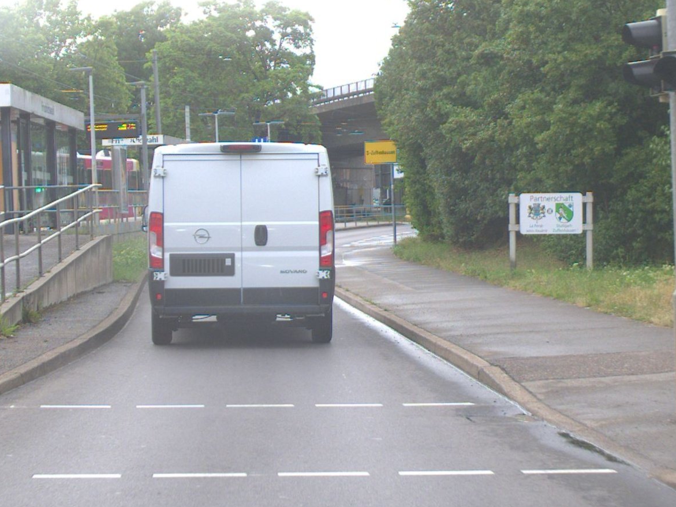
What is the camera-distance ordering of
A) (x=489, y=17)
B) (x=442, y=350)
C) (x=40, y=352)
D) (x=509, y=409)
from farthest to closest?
1. (x=489, y=17)
2. (x=442, y=350)
3. (x=40, y=352)
4. (x=509, y=409)

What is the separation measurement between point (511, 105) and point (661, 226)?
6.12 metres

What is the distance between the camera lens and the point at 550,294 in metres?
26.1

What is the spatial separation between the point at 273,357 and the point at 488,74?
20.2 meters

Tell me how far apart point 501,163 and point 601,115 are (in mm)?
9482

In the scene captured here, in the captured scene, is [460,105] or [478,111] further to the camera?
[460,105]

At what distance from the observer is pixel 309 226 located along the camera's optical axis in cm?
2063

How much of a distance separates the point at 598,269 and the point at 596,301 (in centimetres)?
466

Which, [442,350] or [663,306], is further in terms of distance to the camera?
[663,306]

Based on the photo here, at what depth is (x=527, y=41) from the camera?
3628 cm

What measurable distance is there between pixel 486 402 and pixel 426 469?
402 cm

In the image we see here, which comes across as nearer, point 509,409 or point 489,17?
point 509,409

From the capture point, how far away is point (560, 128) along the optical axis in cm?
3245

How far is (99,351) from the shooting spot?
19904 millimetres

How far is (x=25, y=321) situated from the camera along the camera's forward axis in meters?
21.0

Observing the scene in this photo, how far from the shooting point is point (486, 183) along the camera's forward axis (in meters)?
43.5

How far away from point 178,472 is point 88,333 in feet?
31.9

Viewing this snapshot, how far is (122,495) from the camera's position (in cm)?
1021

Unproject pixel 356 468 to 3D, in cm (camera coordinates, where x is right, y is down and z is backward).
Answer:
(10, 121, -1123)

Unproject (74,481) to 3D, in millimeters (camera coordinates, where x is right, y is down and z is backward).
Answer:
(-1438, 1237, -10796)

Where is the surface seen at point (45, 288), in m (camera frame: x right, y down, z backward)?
(-3.53, 0.42, -23.83)

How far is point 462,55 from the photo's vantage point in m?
40.4

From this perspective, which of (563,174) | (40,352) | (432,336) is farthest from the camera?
(563,174)
